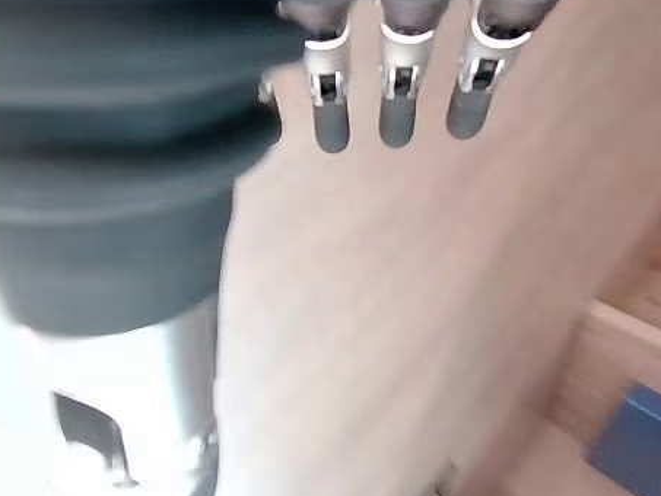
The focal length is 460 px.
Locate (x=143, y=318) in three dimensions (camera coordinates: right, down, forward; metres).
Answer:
(-0.032, 0.012, 0.079)

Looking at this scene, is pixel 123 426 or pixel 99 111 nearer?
pixel 99 111

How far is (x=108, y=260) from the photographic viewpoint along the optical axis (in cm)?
7.0

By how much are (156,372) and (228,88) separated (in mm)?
54

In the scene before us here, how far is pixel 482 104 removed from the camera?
16.1cm

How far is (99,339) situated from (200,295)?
0.02 meters

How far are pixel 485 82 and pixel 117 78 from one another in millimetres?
127

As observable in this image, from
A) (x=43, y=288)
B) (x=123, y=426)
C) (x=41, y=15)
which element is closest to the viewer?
(x=41, y=15)

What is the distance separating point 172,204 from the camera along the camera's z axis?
0.07 m

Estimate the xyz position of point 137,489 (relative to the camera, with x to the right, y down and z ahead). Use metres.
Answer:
(-0.049, 0.061, 0.113)

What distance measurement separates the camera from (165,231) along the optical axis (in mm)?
72

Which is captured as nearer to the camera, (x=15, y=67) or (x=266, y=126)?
(x=15, y=67)

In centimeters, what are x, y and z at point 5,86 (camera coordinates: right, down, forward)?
(-3.4, -1.7, 4.7)

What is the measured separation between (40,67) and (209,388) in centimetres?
7.8

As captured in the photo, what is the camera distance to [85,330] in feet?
0.25

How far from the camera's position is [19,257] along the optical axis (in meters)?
0.07

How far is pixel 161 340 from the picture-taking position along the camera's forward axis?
83mm

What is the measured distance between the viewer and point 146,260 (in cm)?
7.2

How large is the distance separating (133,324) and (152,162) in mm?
33

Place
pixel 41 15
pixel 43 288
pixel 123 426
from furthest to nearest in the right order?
1. pixel 123 426
2. pixel 43 288
3. pixel 41 15

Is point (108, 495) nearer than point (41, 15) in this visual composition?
No

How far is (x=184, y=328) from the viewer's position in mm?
85

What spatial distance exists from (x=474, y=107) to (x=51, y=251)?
5.50 inches
